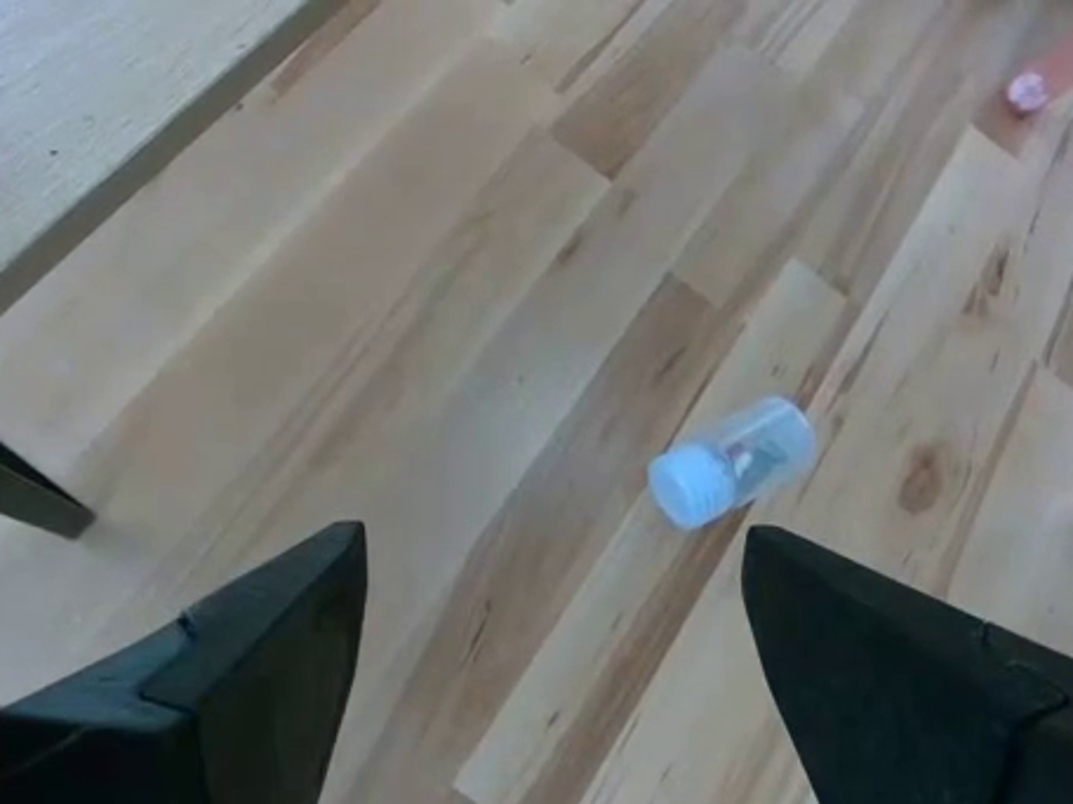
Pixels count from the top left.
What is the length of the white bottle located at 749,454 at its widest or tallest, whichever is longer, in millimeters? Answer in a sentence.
The length of the white bottle located at 749,454 is about 68 mm.
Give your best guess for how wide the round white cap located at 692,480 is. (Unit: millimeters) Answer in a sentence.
The span of the round white cap located at 692,480 from edge to edge is 31 mm.
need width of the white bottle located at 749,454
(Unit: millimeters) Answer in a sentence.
To grasp the white bottle located at 749,454, the gripper must open about 33 mm.
